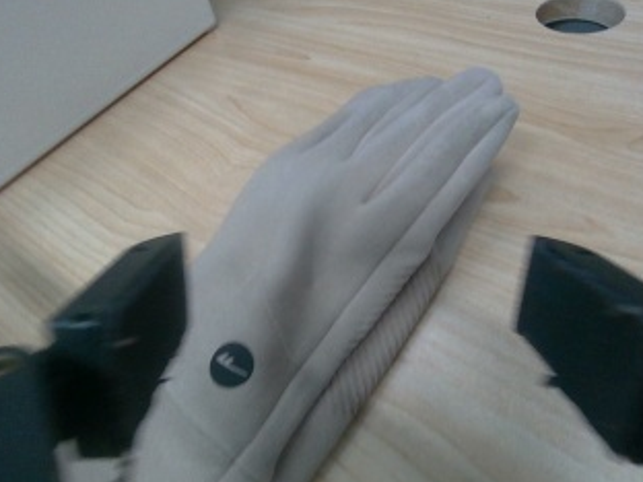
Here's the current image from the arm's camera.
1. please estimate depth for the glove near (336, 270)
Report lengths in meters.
About 0.167 m.
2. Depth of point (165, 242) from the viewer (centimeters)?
Somewhere near 9.0 cm.
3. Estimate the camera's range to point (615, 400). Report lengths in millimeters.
The depth is 70 mm.
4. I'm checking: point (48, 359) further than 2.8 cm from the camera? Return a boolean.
true
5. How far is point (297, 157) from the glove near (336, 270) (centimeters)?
About 5.2 cm apart.
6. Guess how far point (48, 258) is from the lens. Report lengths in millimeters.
I'd estimate 233 mm.
